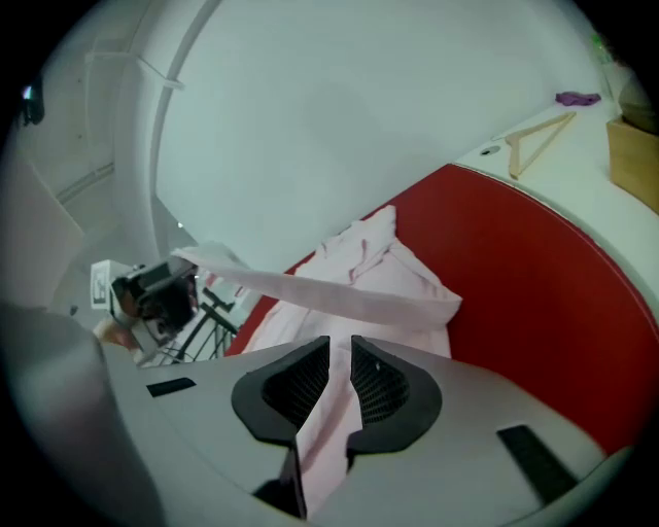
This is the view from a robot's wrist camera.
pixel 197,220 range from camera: 0.898 meters
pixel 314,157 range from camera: 0.522 meters
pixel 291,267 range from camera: 0.901 meters
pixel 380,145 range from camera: 0.445 meters
